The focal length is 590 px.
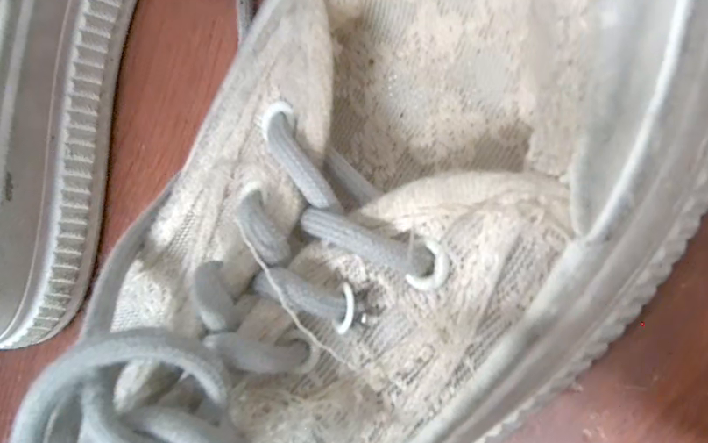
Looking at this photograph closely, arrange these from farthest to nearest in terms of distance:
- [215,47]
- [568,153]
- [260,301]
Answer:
[215,47] → [260,301] → [568,153]

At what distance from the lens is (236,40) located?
0.187 m

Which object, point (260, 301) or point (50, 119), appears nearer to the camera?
point (260, 301)

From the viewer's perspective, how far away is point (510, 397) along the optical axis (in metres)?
0.104

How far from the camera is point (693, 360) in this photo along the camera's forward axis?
0.118 m

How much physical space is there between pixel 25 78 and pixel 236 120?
10.4cm

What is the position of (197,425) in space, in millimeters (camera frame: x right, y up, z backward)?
(-29, -36, -114)

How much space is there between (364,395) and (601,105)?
62 millimetres

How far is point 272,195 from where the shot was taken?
0.117m

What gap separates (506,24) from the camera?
10.0cm

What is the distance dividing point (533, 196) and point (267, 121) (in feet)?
0.184

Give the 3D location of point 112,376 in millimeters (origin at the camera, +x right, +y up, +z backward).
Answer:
(-45, -27, -117)

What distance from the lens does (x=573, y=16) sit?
8.8cm

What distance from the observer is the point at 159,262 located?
0.443 ft

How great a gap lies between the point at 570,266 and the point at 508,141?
0.024 m

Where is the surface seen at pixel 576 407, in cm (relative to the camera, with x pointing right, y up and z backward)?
(5.2, -4.0, -13.2)

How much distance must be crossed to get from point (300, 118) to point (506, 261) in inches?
1.87

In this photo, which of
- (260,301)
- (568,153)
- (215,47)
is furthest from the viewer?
(215,47)

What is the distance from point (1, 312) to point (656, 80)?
0.211m

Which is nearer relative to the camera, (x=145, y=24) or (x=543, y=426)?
(x=543, y=426)

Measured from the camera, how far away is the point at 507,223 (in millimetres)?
93

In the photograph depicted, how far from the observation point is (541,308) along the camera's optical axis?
94mm
